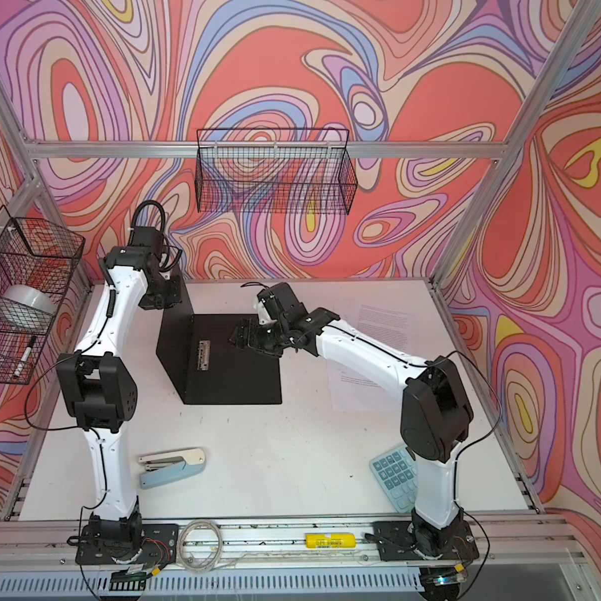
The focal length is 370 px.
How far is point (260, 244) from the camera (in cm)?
117.4
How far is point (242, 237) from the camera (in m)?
1.158
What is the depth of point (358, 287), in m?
1.263
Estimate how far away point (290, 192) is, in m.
1.046
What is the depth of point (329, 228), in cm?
114.4
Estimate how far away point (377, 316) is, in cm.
114.9
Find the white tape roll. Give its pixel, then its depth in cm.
(33, 308), 71.3 cm
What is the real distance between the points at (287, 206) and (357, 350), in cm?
62.7
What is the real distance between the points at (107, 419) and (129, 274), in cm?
24.1
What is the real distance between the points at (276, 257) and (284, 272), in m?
0.073
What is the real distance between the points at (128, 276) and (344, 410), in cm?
62.9
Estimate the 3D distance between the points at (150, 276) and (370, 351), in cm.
41.4
